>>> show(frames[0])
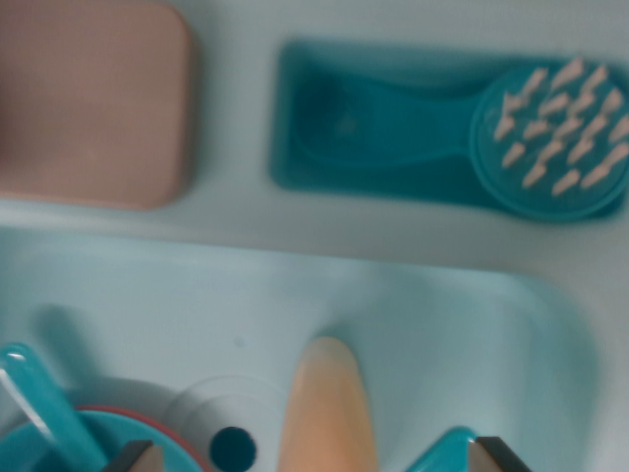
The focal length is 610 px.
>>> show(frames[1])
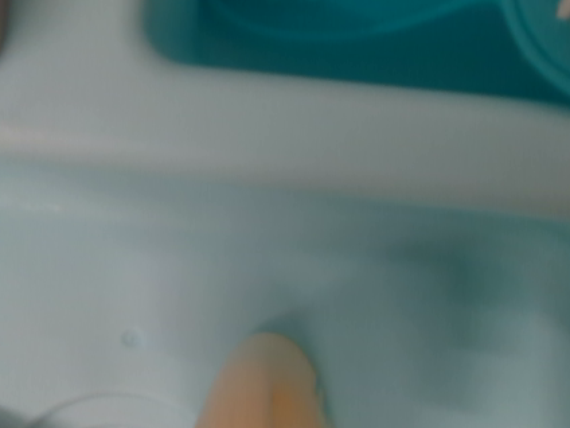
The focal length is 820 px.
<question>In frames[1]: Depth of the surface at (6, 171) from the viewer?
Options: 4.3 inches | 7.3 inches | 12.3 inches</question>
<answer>7.3 inches</answer>
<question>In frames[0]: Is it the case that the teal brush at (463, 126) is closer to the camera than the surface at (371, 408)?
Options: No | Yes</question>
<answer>Yes</answer>
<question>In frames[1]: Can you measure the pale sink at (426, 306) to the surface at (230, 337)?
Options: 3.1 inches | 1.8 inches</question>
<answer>1.8 inches</answer>
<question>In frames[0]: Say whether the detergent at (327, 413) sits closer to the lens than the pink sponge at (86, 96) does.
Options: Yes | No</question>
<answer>No</answer>
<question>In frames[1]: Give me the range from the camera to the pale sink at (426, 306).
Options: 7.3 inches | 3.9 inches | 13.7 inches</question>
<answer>7.3 inches</answer>
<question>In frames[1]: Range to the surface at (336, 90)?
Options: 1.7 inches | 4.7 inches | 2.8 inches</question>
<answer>4.7 inches</answer>
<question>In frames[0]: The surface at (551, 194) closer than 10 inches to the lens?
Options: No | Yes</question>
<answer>Yes</answer>
